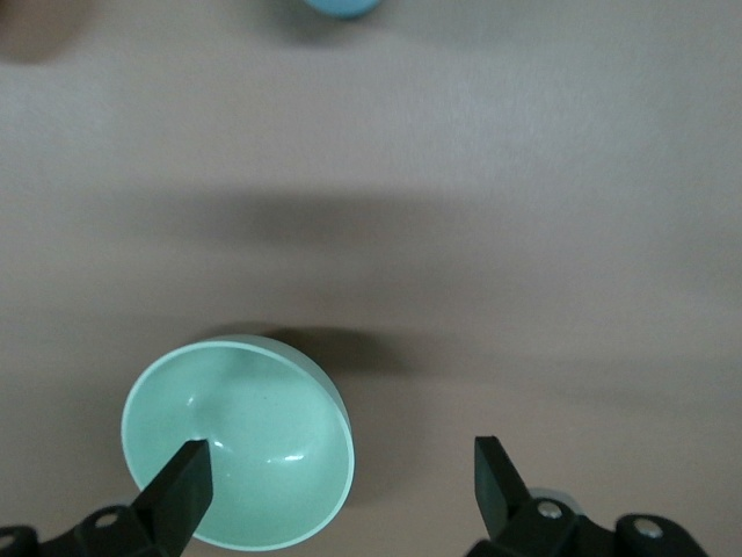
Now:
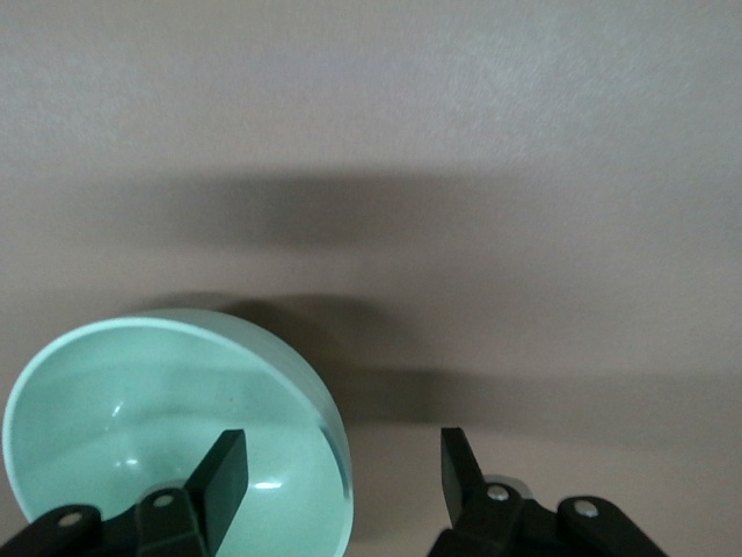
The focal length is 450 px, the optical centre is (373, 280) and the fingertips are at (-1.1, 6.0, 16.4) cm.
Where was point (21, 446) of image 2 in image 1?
[131, 431]
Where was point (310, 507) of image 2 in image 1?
[317, 477]
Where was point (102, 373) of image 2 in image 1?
[182, 379]
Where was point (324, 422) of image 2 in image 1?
[335, 414]
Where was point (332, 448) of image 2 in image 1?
[339, 434]
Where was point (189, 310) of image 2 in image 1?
[242, 335]
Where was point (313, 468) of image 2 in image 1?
[323, 448]
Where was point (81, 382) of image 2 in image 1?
[168, 387]
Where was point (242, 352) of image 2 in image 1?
[279, 358]
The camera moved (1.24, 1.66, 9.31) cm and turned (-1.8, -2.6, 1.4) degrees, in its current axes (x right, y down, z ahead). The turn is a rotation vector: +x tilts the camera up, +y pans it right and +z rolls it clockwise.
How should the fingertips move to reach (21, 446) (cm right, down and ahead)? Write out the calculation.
In image 1: (131, 431)
Lens distortion: small
Without the rotation = (131, 431) rotated by (1.8, 2.6, -1.4) degrees = (162, 418)
Parallax in x = 162 − 21 = 141 px
Pixels from centre = 162 − 373 = -211 px
Depth = (focal length × move right − pixels from centre × move ahead) / parallax = (450 × 1.24 − (-211) × 9.31) / 141 = (558 − (-1964.41)) / 141 = 2522.41 / 141 = 17.9 cm
Right of the camera ≈ -14.2 cm
Down from the camera ≈ 6.7 cm
Offset = (right, down, depth) − fingertips = (-14.2, 6.7, 17.9) − (-1.1, 6.0, 16.4) = (-13.1, 0.7, 1.5) cm
Would closing now pinch that exact spot? no
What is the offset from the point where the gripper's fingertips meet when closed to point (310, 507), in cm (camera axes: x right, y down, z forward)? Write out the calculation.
In image 1: (317, 477)
Lens distortion: small
Without the rotation = (317, 477) rotated by (1.8, 2.6, -1.4) degrees = (343, 461)
Parallax in y = 461 − 507 = -46 px
Pixels from centre = 461 − 280 = 181 px
Depth = (focal length × move down − pixels from centre × move ahead) / parallax = (450 × 1.66 − 181 × 9.31) / (-46) = (747 − 1685.11) / (-46) = -938.11 / (-46) = 20.4 cm
Right of the camera = (x − centre x) × depth / focal length = (310 − 373) × 20.4 / 450 = -2.9 cm
Down from the camera = (y − centre y) × depth / focal length = (507 − 280) × 20.4 / 450 = 10.3 cm
Offset = (right, down, depth) − fingertips = (-2.9, 10.3, 20.4) − (-1.1, 6.0, 16.4) = (-1.8, 4.3, 4.0) cm
Would closing now pinch that exact spot? no
